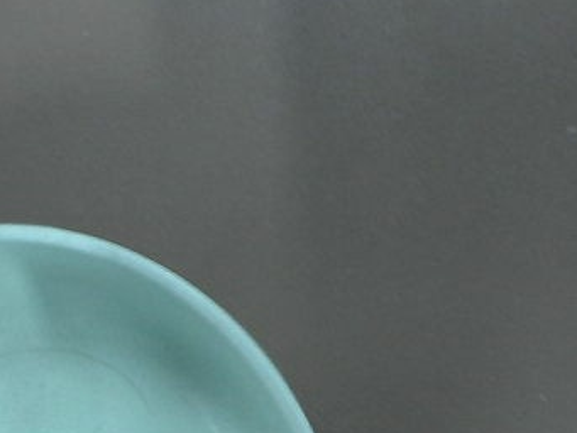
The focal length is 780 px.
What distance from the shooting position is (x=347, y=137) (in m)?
0.238

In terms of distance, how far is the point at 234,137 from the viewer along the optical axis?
0.786ft

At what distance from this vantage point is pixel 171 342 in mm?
214

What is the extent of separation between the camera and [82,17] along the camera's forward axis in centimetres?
24.3

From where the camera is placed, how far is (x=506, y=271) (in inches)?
9.22

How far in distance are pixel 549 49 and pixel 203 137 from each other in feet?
0.354

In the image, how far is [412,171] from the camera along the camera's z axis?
0.236 m

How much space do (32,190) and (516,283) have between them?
0.150 m

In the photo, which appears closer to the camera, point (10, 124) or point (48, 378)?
point (48, 378)

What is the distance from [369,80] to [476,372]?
0.092 meters

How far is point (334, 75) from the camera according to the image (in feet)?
0.781

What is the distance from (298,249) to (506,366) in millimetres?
69

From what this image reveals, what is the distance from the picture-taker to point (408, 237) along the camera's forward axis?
236 mm

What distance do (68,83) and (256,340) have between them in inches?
3.90

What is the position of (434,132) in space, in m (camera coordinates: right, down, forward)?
(0.044, -0.025, 0.236)

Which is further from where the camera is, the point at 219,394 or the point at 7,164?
the point at 7,164

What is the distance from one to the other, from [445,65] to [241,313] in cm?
9.8

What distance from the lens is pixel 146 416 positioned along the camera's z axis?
0.217 metres

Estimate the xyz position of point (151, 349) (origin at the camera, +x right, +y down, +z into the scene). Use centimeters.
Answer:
(-3.7, 3.6, 21.5)

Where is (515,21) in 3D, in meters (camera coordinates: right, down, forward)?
(0.069, -0.059, 0.235)

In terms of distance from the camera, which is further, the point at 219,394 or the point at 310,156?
the point at 310,156
